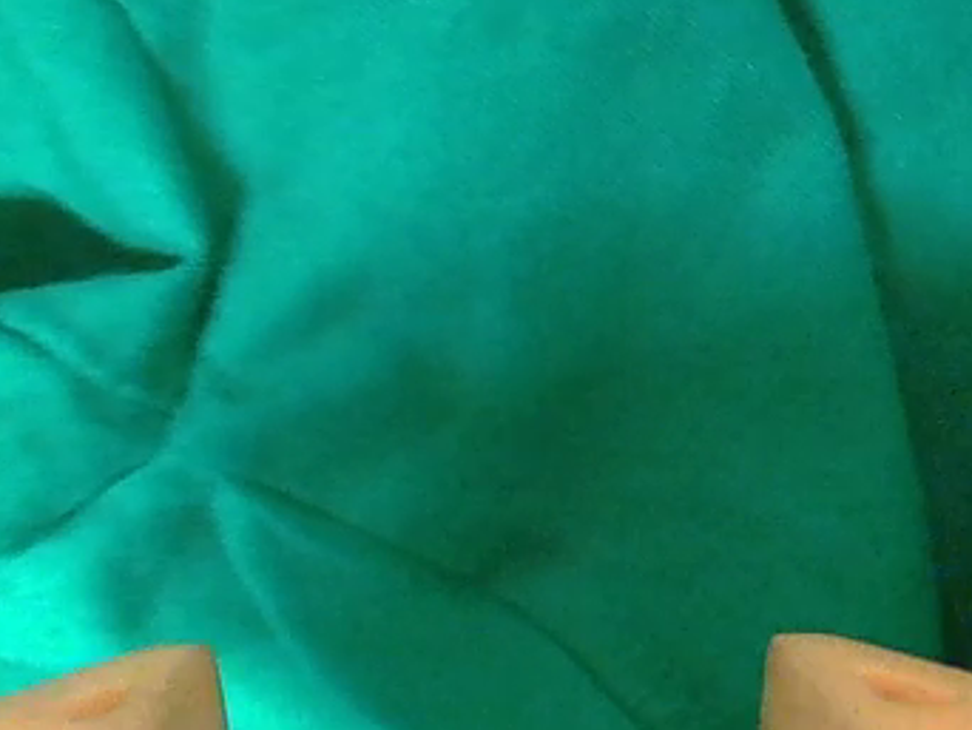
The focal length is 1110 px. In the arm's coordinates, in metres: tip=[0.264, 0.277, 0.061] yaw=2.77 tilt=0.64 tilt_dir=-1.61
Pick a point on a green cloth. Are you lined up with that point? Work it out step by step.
Green cloth: pixel (481, 157)
Going straight down, the gripper lands at: (528, 659)
Error right in the image: about -0.002 m
Error up in the image: about 0.049 m
Image right, in the arm's axes = (cos(yaw), sin(yaw)) = (cos(2.77), sin(2.77)) = (-0.932, 0.363)
Image up, in the arm's axes = (-sin(yaw), cos(yaw)) = (-0.363, -0.932)
Move = error right * image right + error up * image up = -0.002 * (-0.932, 0.363) + 0.049 * (-0.363, -0.932) = (-0.016, -0.046) m
Goal = tip + move = (0.264, 0.277) + (-0.016, -0.046) = (0.248, 0.231) m
Length of the move = sqrt((-0.016)^2 + (-0.046)^2) = 0.049 m
Lined up (within 0.02 m)? 0.049 >= 0.02, so no
